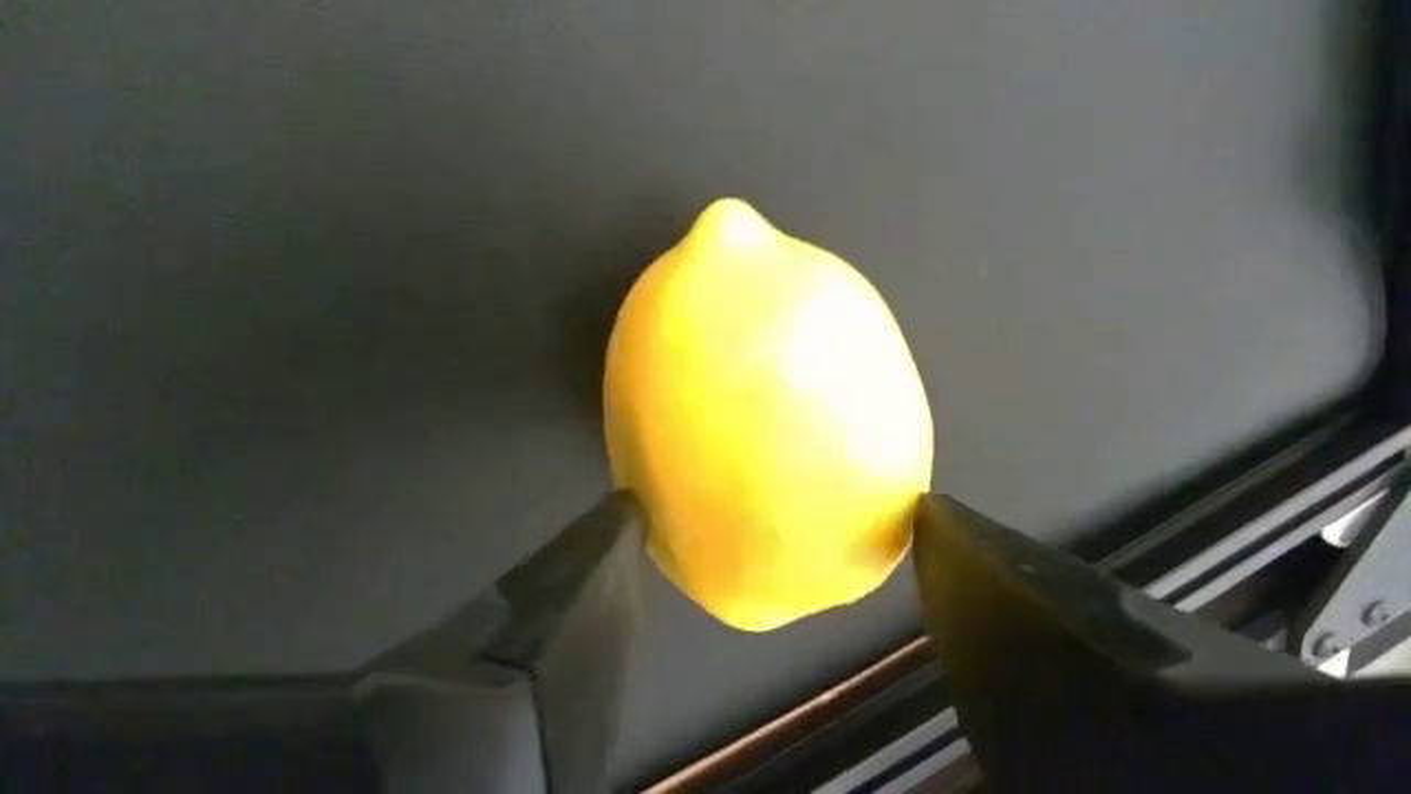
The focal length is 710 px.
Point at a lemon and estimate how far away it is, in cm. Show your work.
Pixel: (768, 444)
Opposite edges: (631, 292), (901, 562)
Size in pixels = √((901 − 631)² + (562 − 292)²) = 382 px
Real size ≈ 5.7 cm
Depth = focal length × real size / size in pixels = 710 × 5.7 / 382 = 10.6 cm
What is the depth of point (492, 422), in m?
0.12
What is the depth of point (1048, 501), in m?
0.18
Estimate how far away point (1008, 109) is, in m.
0.14
